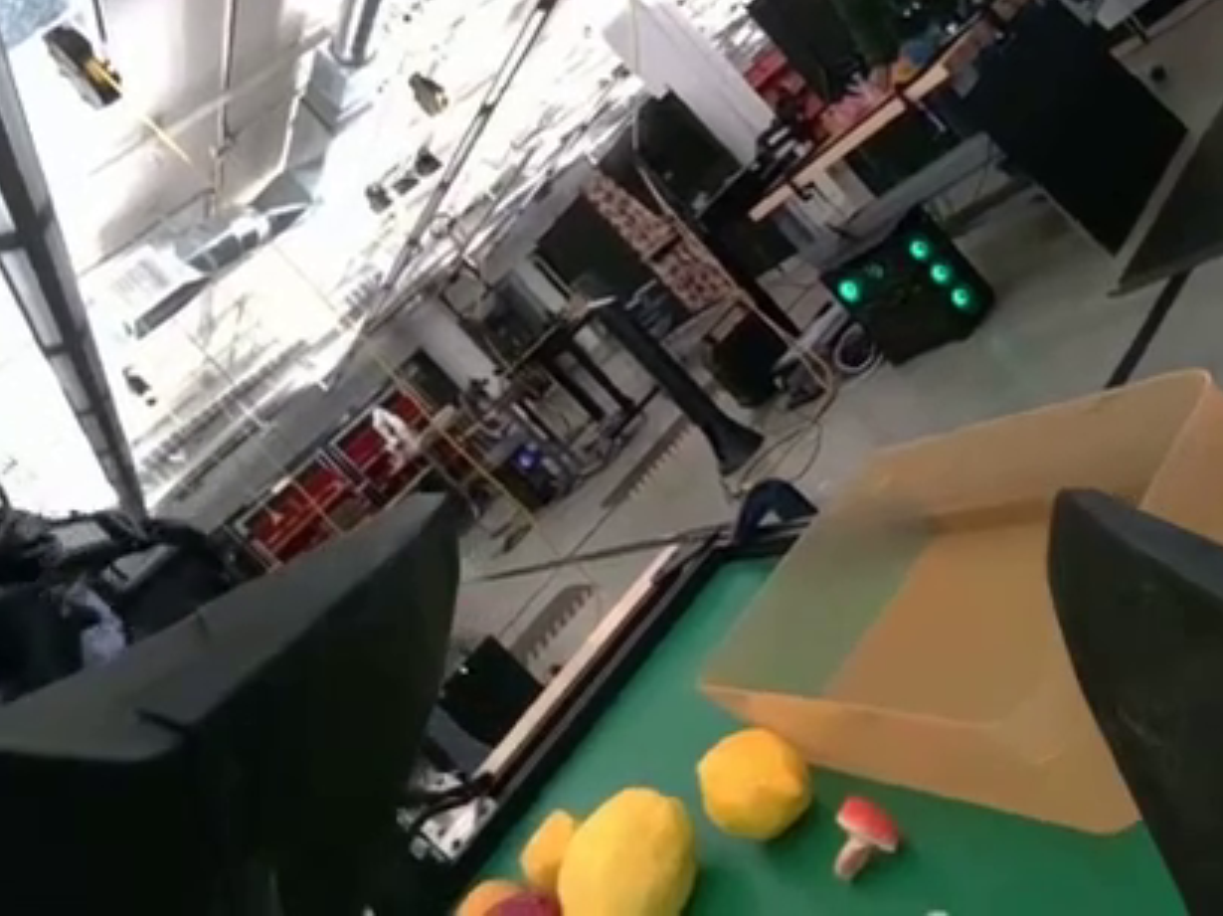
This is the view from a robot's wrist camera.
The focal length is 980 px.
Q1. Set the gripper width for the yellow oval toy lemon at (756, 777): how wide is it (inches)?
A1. approx. 2.0 in

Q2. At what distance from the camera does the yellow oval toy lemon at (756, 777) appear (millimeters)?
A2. approx. 478 mm

